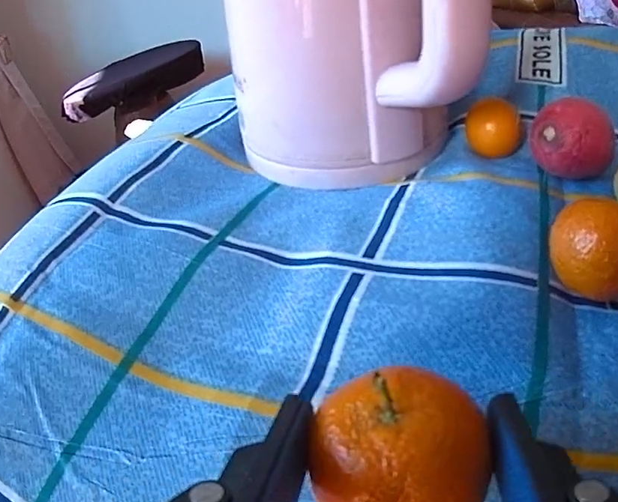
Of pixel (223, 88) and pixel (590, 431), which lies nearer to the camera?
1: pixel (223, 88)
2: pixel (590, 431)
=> 2: pixel (590, 431)
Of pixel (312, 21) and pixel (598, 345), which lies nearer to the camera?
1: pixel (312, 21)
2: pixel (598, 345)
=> 2: pixel (598, 345)
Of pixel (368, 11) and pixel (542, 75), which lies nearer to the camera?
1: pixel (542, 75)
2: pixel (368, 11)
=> 2: pixel (368, 11)
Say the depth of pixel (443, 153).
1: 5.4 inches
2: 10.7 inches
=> 2: 10.7 inches
